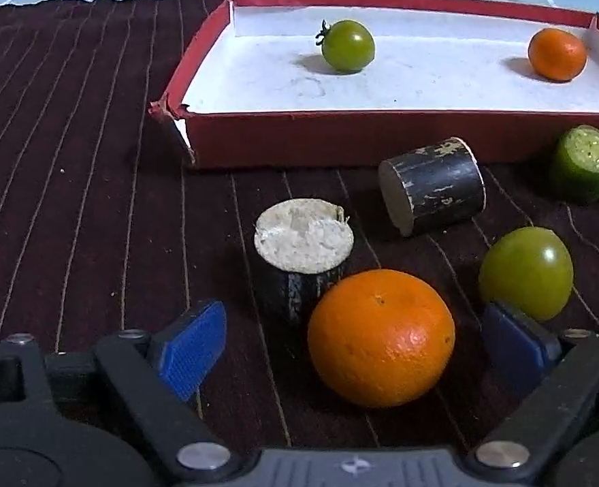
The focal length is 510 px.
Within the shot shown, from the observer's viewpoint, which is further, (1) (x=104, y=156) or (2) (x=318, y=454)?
(1) (x=104, y=156)

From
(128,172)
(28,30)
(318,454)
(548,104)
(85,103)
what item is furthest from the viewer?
(28,30)

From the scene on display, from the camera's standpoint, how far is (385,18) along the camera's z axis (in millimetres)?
365

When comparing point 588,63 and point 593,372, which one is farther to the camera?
point 588,63

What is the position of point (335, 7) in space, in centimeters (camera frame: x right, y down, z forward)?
(2.5, -17.9, 36.0)

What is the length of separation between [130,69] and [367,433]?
1.013 feet

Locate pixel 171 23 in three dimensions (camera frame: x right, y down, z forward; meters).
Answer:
(-0.119, -0.192, 0.415)

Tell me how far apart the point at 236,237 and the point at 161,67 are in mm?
196

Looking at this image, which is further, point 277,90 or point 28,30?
point 28,30

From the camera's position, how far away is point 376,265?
19.5cm

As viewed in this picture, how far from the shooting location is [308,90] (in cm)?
30.4

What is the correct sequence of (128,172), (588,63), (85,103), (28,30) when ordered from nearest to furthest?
(128,172) < (85,103) < (588,63) < (28,30)

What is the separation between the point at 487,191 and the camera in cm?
22.6

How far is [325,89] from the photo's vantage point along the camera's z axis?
0.998 ft

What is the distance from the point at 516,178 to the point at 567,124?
0.123 ft

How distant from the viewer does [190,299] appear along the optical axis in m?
0.187

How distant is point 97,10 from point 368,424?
0.494 metres

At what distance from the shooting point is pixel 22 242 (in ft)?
0.687

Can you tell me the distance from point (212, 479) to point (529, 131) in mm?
216

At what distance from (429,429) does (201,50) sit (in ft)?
0.816

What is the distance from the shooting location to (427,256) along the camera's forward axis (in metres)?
0.195

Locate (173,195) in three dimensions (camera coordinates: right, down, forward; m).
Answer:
(-0.059, -0.021, 0.234)

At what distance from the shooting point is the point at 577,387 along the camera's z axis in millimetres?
75
